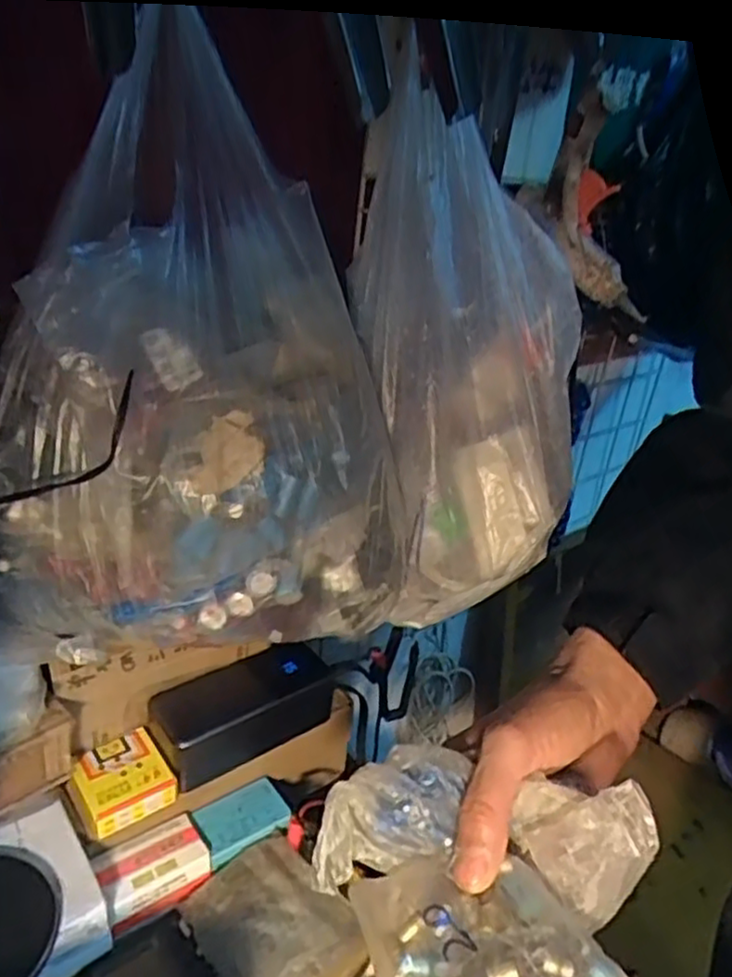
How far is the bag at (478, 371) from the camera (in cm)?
49.4
